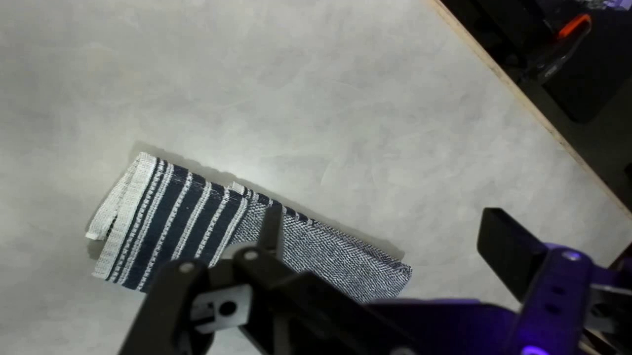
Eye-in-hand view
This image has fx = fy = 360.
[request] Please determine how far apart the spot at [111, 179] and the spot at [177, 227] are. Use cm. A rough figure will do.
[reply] That's roughly 7 cm.
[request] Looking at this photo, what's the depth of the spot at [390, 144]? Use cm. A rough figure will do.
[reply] 43 cm.
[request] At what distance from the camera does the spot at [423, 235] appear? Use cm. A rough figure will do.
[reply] Roughly 52 cm.
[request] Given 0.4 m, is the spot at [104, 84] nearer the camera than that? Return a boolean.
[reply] True
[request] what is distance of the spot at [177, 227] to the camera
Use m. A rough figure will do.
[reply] The camera is 0.36 m from the spot at [177, 227].
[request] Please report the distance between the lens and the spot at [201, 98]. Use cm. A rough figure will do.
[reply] Looks like 33 cm.
